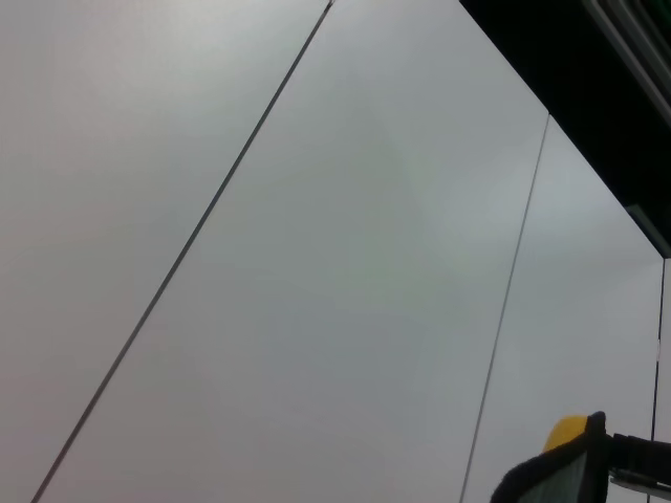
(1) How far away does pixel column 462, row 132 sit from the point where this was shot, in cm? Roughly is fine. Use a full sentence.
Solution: Along the camera's viewing axis, pixel column 462, row 132 is 84 cm out.
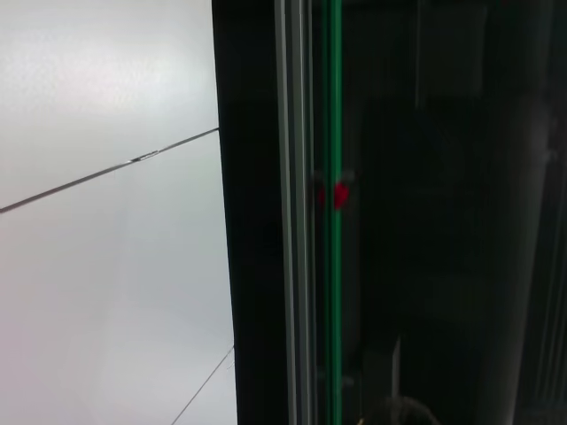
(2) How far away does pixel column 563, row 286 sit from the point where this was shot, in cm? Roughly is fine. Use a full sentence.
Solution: Along the camera's viewing axis, pixel column 563, row 286 is 226 cm out.
